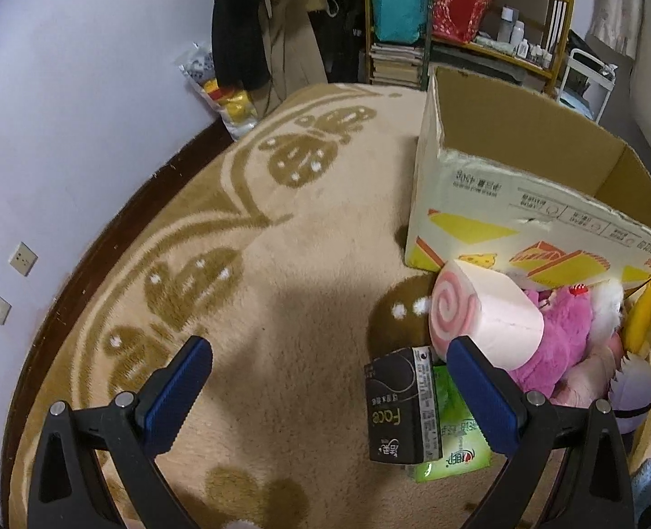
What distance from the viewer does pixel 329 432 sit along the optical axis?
0.160 meters

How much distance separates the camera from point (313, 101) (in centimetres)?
40.9

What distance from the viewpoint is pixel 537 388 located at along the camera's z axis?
0.138 metres

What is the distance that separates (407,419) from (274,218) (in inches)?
8.36

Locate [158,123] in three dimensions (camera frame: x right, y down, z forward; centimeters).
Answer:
(-62.3, -52.0, 81.3)

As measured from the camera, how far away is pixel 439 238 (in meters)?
0.171

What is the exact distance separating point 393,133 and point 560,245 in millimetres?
248

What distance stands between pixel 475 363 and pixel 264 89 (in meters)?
1.057

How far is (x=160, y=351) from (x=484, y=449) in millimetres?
255

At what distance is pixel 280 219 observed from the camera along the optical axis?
0.256 m

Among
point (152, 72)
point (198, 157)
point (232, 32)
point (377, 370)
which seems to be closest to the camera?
point (377, 370)

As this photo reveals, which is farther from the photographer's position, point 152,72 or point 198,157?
point 198,157

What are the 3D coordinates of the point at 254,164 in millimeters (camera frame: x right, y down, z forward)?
(-86, -119, 315)

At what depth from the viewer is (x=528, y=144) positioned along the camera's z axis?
0.209m

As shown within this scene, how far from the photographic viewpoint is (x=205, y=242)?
260 mm

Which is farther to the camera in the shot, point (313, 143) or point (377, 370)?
point (313, 143)

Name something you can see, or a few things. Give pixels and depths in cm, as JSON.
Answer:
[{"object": "swirl-roll cushion", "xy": [484, 319], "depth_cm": 12.2}]

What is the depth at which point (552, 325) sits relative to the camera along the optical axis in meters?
0.146
